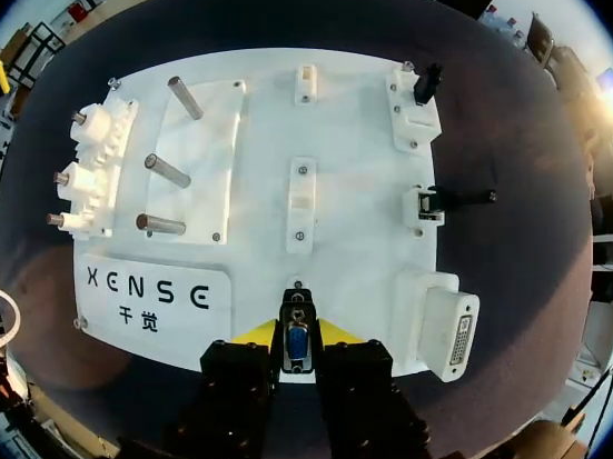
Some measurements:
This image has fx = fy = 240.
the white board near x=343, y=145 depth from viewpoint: 14.7 cm
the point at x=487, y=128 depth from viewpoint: 16.0 cm
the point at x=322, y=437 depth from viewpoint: 13.4 cm
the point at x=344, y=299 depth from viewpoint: 14.0 cm
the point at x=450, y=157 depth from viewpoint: 15.5 cm
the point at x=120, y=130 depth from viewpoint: 14.0 cm
